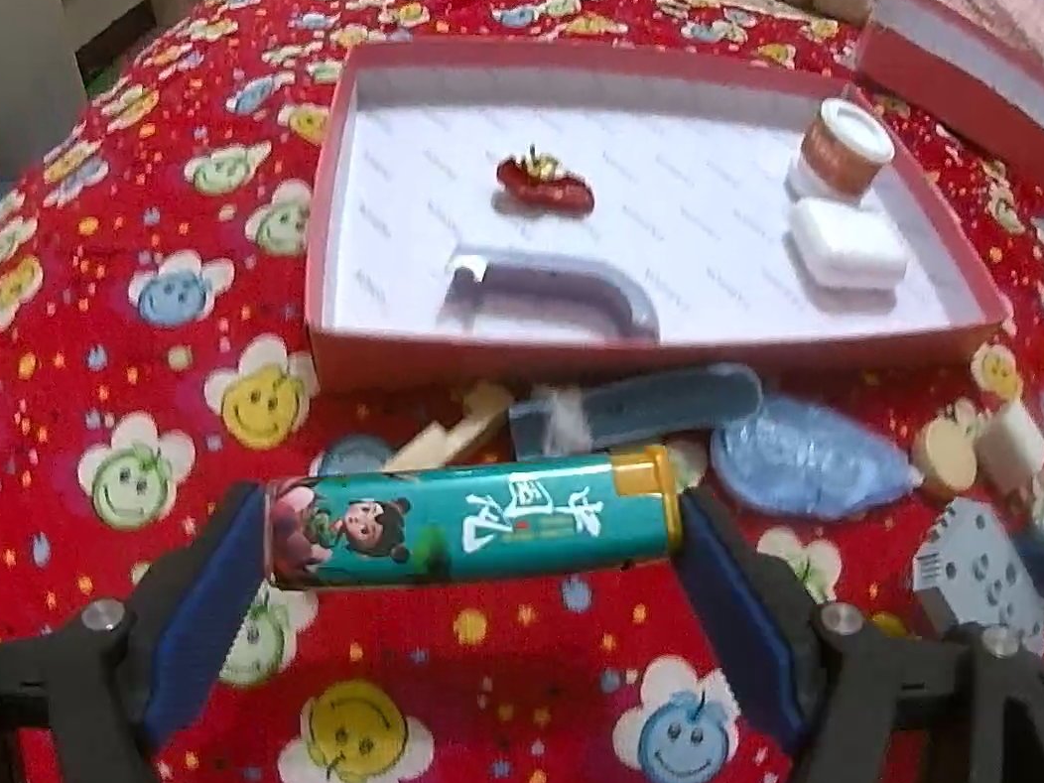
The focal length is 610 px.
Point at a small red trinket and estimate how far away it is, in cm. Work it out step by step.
Pixel: (546, 184)
Edges: (497, 165), (594, 204)
Size in the image = sqrt((594 - 497)^2 + (204 - 165)^2) = 105 px
Actual size ≈ 4.2 cm
Depth = focal length * actual size / size in the image = 610 * 4.2 / 105 = 24.4 cm
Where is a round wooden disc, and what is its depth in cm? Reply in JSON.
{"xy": [948, 456], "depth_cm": 17.0}
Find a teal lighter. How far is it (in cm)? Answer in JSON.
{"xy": [469, 526], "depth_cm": 10.7}
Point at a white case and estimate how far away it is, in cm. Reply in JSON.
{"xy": [847, 248], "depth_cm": 21.2}
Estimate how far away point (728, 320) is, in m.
0.213
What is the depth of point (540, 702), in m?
0.138
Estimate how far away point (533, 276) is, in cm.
20.4
